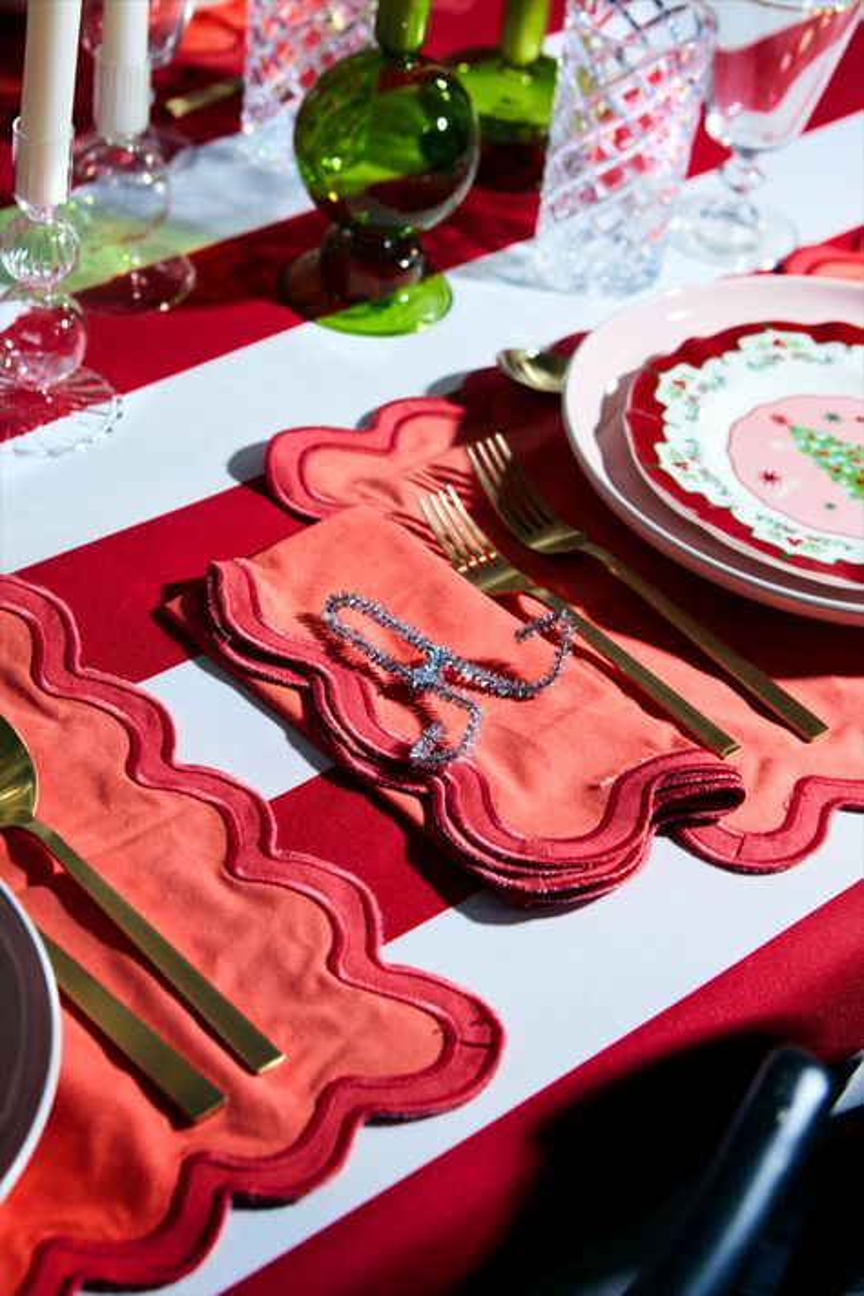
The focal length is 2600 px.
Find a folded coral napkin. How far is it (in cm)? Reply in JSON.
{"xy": [524, 753], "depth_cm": 96.0}
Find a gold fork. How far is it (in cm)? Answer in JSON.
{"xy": [571, 542], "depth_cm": 106.0}
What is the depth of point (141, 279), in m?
1.187
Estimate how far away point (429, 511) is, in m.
1.063
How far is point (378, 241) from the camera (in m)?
1.203
